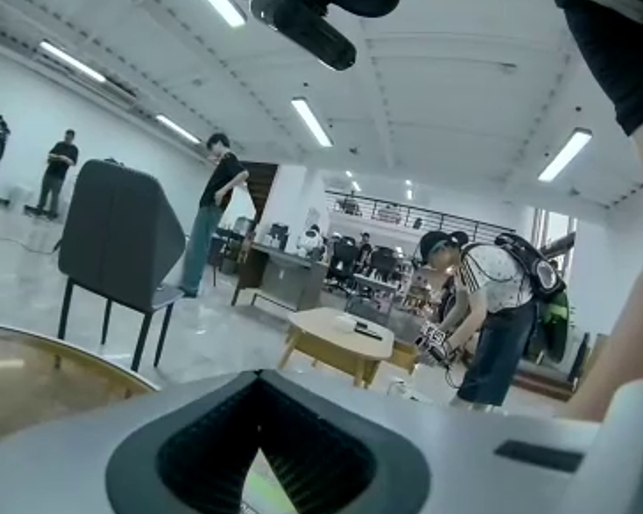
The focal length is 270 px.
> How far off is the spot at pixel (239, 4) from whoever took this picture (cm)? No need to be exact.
The camera is 185 cm from the spot at pixel (239, 4).
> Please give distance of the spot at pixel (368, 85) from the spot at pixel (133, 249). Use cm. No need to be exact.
I get 296 cm.
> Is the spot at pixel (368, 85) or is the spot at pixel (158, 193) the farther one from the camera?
Probably the spot at pixel (368, 85).
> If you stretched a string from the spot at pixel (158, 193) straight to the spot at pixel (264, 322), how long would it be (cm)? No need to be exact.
It comes to 221 cm.
